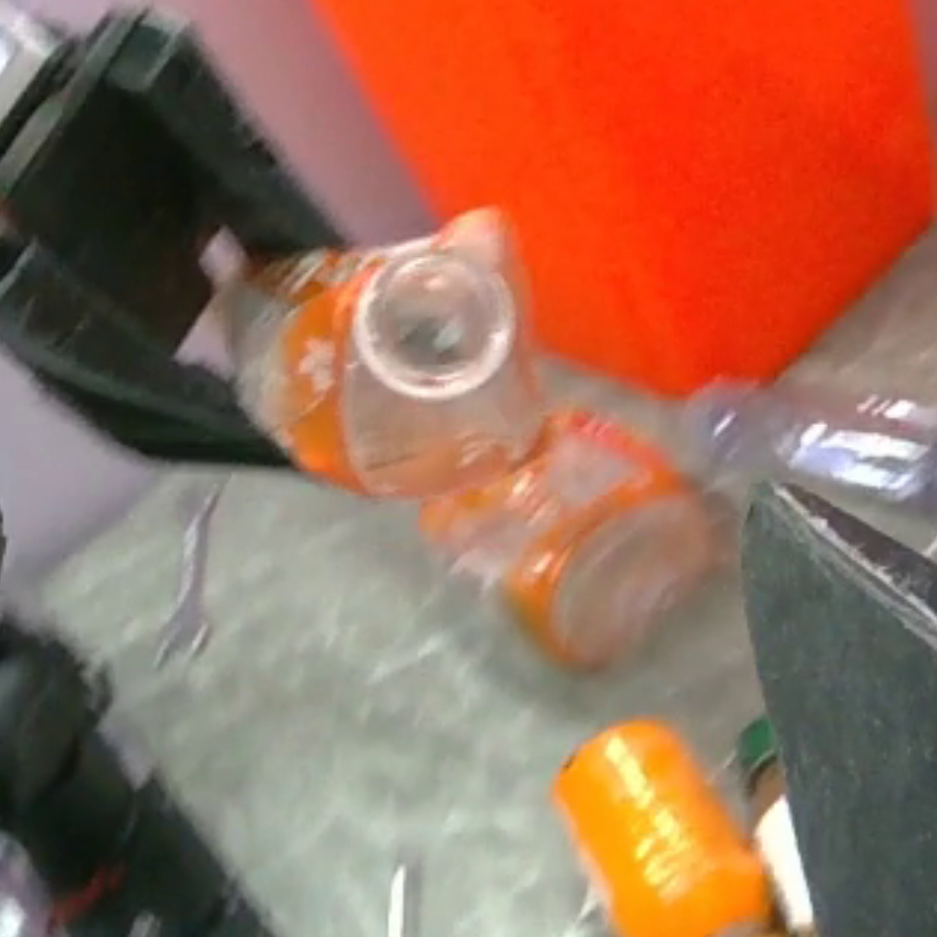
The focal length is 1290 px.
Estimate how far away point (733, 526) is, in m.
0.677
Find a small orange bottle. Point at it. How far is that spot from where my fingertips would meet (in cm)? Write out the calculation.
Where the fingertips would meet: at (367, 509), depth ≈ 14.9 cm
Small orange bottle: at (381, 339), depth ≈ 27.3 cm
Forward = object depth - fingertip depth = 27.3 - 14.9 = 12.4 cm
Right of the fingertips ≈ -0.2 cm
Down from the fingertips ≈ -2.0 cm
Total distance = √(forward² + right² + down²) = √(12.4² + (-0.2)² + (-2.0)²) = 12.6 cm
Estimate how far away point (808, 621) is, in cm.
12.3
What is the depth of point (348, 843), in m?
0.625
